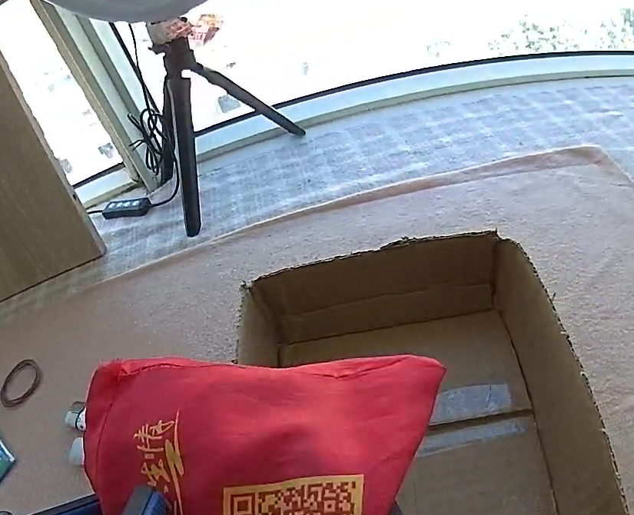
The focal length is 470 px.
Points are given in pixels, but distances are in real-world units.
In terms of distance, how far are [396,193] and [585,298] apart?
197 millimetres

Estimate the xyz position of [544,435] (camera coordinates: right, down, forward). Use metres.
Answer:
(0.131, 0.091, 0.232)

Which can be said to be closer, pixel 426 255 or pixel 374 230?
pixel 426 255

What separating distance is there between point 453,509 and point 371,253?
15.5 centimetres

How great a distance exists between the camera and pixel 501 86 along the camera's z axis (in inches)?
22.96

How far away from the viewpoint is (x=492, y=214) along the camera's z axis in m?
0.390

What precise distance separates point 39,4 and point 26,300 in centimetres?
34.8

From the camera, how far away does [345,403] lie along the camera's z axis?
11.9cm

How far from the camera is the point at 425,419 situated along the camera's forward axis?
0.371 ft

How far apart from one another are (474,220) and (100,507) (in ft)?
1.154

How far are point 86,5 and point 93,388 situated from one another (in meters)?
0.397

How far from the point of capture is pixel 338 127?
1.864 feet

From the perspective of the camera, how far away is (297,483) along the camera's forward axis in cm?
10.0

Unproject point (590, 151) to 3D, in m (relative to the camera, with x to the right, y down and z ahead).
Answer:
(0.284, -0.127, 0.432)

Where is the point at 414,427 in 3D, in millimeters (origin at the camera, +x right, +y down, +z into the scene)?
(25, 41, 111)

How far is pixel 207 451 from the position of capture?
0.109m

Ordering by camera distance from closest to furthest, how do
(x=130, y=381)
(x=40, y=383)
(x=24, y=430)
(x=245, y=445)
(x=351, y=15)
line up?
(x=245, y=445)
(x=130, y=381)
(x=24, y=430)
(x=40, y=383)
(x=351, y=15)

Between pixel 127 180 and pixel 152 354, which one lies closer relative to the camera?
pixel 152 354

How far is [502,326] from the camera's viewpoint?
296mm

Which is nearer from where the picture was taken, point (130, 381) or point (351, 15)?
point (130, 381)

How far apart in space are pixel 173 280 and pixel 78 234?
0.149 m

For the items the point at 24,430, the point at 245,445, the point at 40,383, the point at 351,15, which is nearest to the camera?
the point at 245,445

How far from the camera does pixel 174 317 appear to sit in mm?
385
